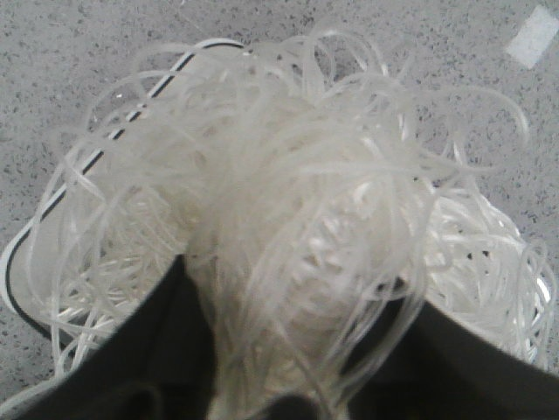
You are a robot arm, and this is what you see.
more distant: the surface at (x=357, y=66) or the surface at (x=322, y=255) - The surface at (x=357, y=66)
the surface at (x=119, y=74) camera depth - 21 centimetres
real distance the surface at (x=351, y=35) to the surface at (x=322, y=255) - 16 centimetres
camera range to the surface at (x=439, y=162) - 21 centimetres
